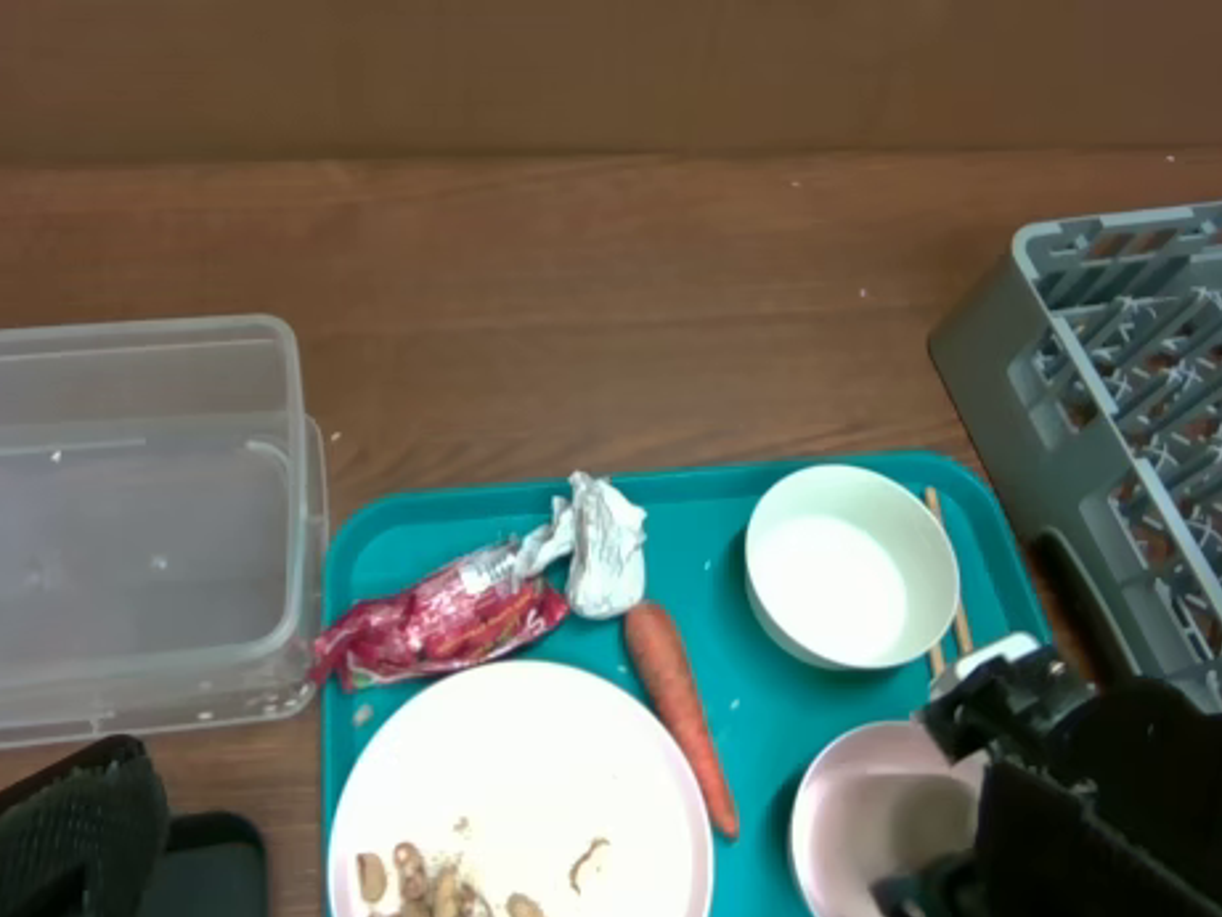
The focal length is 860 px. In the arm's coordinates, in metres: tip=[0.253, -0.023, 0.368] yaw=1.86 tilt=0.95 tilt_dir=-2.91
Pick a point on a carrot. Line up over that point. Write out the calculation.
Carrot: pixel (650, 632)
Spot straight below the gripper: (500, 905)
Error right in the image ≈ 0.074 m
Error up in the image ≈ 0.136 m
Image right, in the arm's axes = (cos(yaw), sin(yaw)) = (cos(1.86), sin(1.86)) = (-0.285, 0.958)
Image up, in the arm's axes = (-sin(yaw), cos(yaw)) = (-0.958, -0.285)
Move = error right × image right + error up × image up = 0.074 × (-0.285, 0.958) + 0.136 × (-0.958, -0.285) = (-0.151, 0.032) m
Goal = tip + move = (0.253, -0.023) + (-0.151, 0.032) = (0.102, 0.009) m
Distance to move = √((-0.151)² + 0.032²) = 0.154 m
Lined up before the move (within 0.02 m)? 0.154 ≥ 0.02, so no
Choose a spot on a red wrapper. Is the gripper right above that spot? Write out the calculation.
Red wrapper: pixel (473, 613)
Spot straight below the gripper: (500, 905)
Error right in the image ≈ -0.023 m
Error up in the image ≈ 0.144 m
Image right, in the arm's axes = (cos(yaw), sin(yaw)) = (cos(1.86), sin(1.86)) = (-0.285, 0.958)
Image up, in the arm's axes = (-sin(yaw), cos(yaw)) = (-0.958, -0.285)
Move = error right × image right + error up × image up = -0.023 × (-0.285, 0.958) + 0.144 × (-0.958, -0.285) = (-0.131, -0.063) m
Goal = tip + move = (0.253, -0.023) + (-0.131, -0.063) = (0.122, -0.086) m
Distance to move = √((-0.131)² + (-0.063)²) = 0.145 m
Lined up (within 0.02 m)? 0.145 ≥ 0.02, so no
